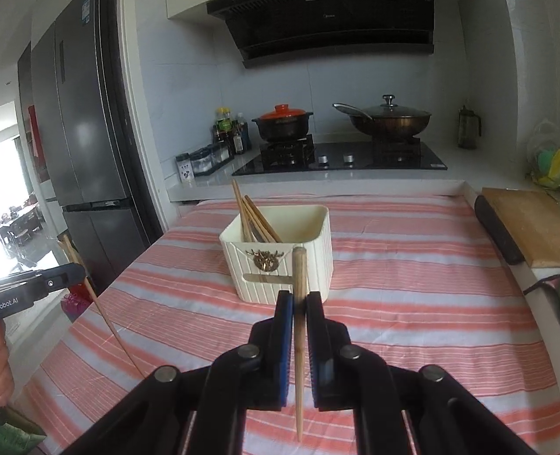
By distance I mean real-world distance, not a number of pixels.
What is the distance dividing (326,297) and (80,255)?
1.774 m

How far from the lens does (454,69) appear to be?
0.898m

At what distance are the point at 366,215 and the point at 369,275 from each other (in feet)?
0.798

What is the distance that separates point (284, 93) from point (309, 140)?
0.342m

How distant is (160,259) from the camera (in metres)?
0.628

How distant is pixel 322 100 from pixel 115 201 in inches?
42.19

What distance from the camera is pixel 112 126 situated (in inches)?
33.18

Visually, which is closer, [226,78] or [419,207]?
[419,207]

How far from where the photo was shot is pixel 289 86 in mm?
1199

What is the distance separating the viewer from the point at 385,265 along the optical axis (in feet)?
1.539

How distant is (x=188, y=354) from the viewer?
36.9 centimetres

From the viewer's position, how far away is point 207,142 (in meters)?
1.230

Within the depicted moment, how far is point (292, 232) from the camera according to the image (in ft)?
1.638

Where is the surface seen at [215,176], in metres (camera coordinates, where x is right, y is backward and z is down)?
(-0.250, -1.010, -0.195)

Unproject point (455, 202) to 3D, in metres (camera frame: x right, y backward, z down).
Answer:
(0.490, -0.636, -0.069)

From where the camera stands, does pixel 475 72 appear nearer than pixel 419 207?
No

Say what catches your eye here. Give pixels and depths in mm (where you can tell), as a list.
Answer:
- fridge [83, 142]: 948 mm
- cream utensil box [278, 259]: 388 mm
- wooden cutting board [538, 226]
